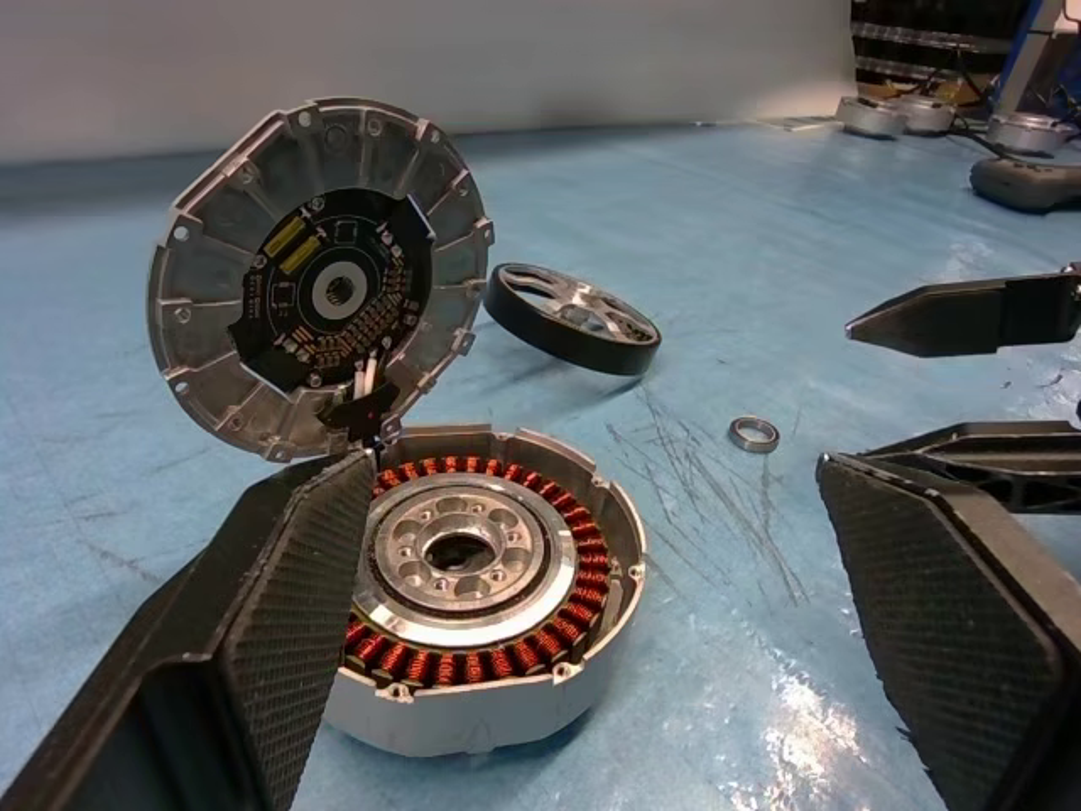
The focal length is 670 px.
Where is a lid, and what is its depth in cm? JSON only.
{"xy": [321, 262], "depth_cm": 16.0}
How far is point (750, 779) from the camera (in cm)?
15.5
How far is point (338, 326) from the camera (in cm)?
17.3
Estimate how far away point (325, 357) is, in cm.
17.4
